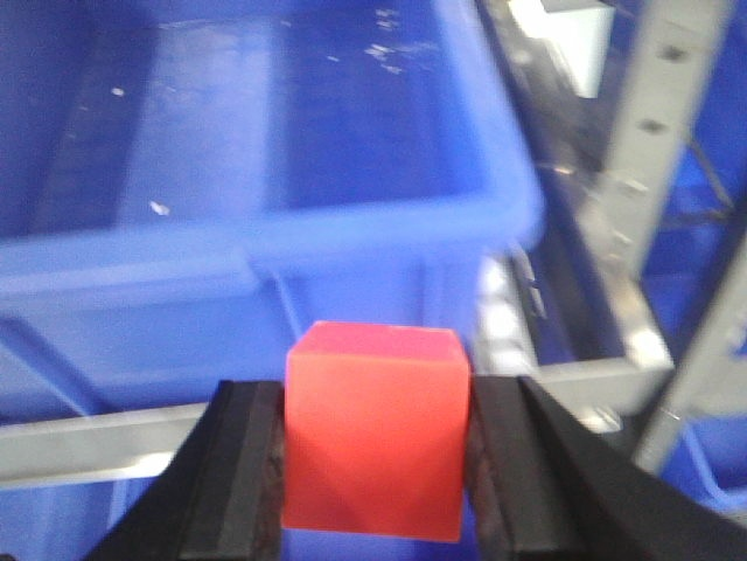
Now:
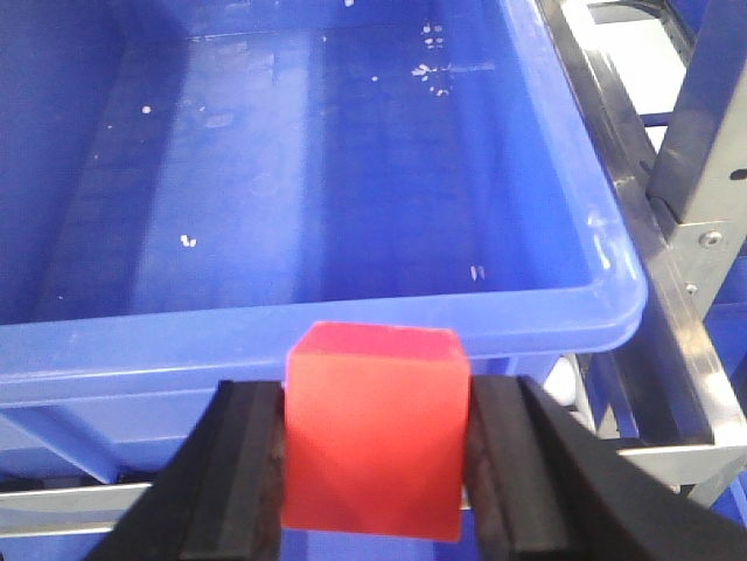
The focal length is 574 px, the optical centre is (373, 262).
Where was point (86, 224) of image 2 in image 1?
[64, 196]
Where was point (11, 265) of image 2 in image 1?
out of view
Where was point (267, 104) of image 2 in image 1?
[233, 84]
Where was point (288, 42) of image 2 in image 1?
[253, 28]
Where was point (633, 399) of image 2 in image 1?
[569, 335]
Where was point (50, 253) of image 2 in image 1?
[30, 221]
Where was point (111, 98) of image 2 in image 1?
[84, 82]
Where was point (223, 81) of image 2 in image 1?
[191, 64]
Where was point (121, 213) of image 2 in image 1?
[97, 185]
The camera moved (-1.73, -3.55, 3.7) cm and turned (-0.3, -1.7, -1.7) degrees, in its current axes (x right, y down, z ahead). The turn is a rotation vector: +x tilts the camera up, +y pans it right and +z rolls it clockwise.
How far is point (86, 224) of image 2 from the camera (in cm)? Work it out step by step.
Same point in image 1: (64, 196)
Lens distortion: small
Without the rotation = (64, 196) rotated by (0.3, 1.7, 1.7) degrees = (88, 185)
Disparity in y = 185 - 224 = -39 px
Pixels from centre = 185 - 262 = -77 px
Depth = (focal length * move down - pixels from centre * move ahead) / disparity = (574 * (-3.55) - (-77) * 3.7) / (-39) = (-2037.7 - (-284.9)) / (-39) = -1752.8 / (-39) = 44.9 cm
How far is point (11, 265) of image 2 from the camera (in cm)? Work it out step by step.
Same point in image 1: out of view, so can't triangulate
Estimated depth: about 38.3 cm
